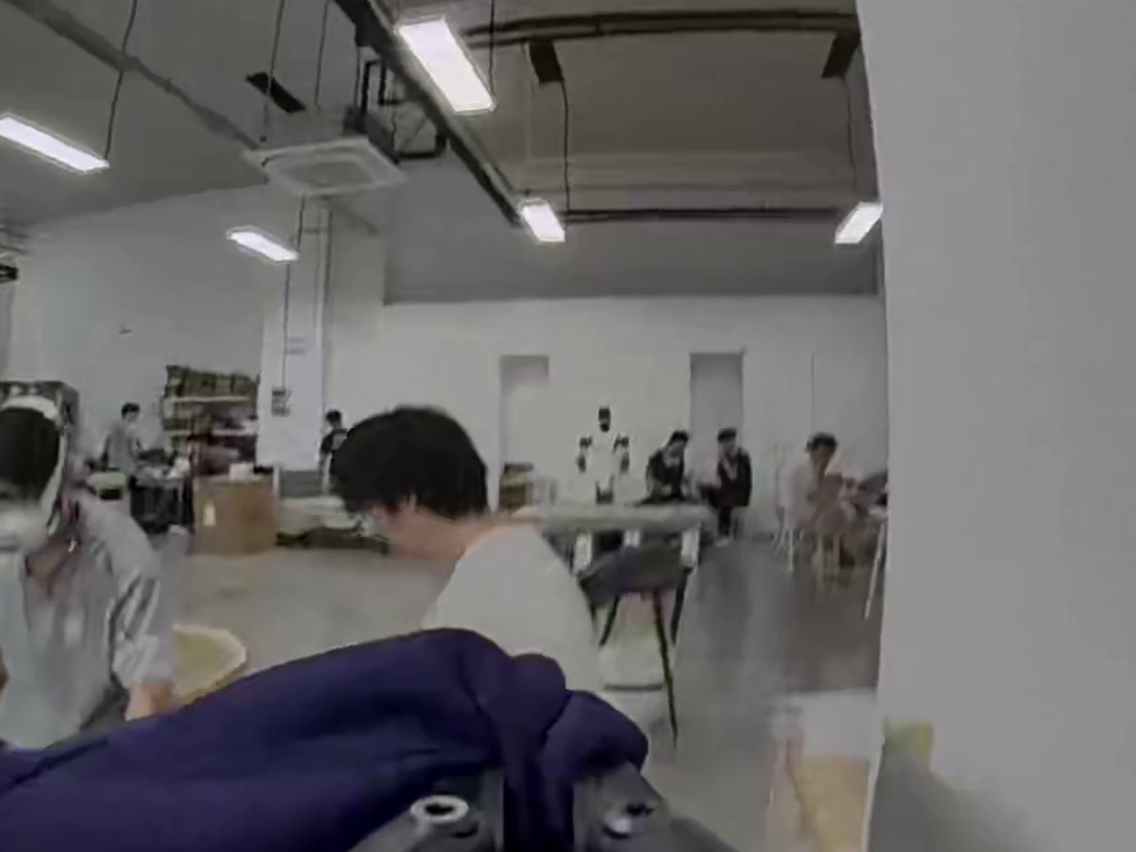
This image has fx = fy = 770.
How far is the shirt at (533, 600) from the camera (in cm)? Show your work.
True span ≈ 23.9 cm
Endpoints: (455, 567), (594, 626)
Span in the image = sqrt((594 - 455)^2 + (626 - 567)^2) = 151 px
Depth = focal length * true span / span in the image = 770 * 23.9 / 151 = 121.9 cm
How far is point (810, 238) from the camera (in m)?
8.485
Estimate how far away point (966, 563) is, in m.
0.874
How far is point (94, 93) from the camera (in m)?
7.083
